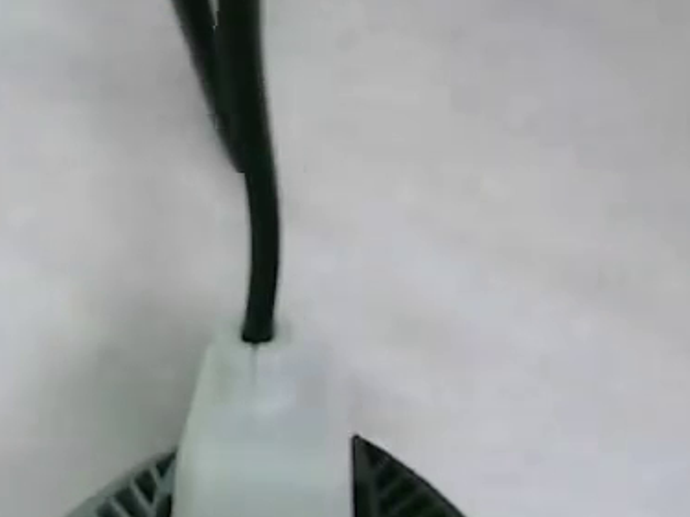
What's the depth to the point at x=424, y=65?
A) 0.106 metres B) 0.069 metres
Answer: A
Is the gap between the camera and the point at x=197, y=148 smaller than 0.05 metres?
A) Yes B) No
Answer: B
Who is nearer to the camera, the point at x=102, y=438 or the point at x=32, y=24?
A) the point at x=102, y=438 B) the point at x=32, y=24
Answer: B
Would the point at x=333, y=446 be more than 0.3 metres from the camera in this shot?
A) No B) Yes
Answer: A
What depth does the camera see the point at x=135, y=199 at?
A) 0.106 metres B) 0.432 metres C) 0.214 metres D) 0.873 metres
Answer: A
